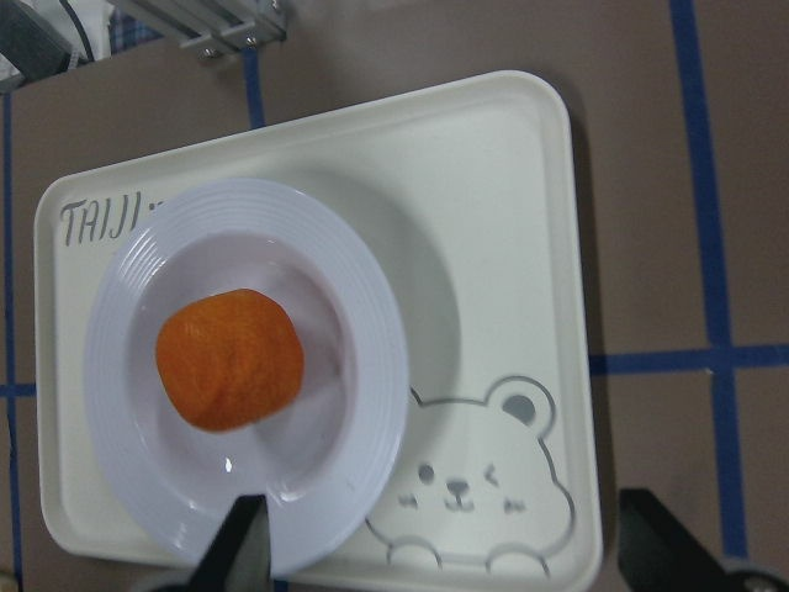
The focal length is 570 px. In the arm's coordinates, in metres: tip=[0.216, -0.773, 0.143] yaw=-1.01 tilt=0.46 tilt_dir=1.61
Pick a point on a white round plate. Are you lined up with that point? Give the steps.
White round plate: at (318, 456)
Spot straight below the gripper: (532, 437)
Gap right in the image ≈ -0.121 m
Gap up in the image ≈ -0.014 m
Image right, in the arm's axes = (cos(yaw), sin(yaw)) = (cos(-1.01), sin(-1.01)) = (0.532, -0.847)
Image up, in the arm's axes = (-sin(yaw), cos(yaw)) = (0.847, 0.532)
Move = gap right * image right + gap up * image up = -0.121 * (0.532, -0.847) + (-0.014) * (0.847, 0.532) = (-0.076, 0.095) m
New position = tip + move = (0.216, -0.773) + (-0.076, 0.095) = (0.140, -0.678) m
Length of the move = sqrt((-0.076)^2 + 0.095^2) = 0.122 m
Lined up (within 0.02 m)? 0.122 >= 0.02, so no
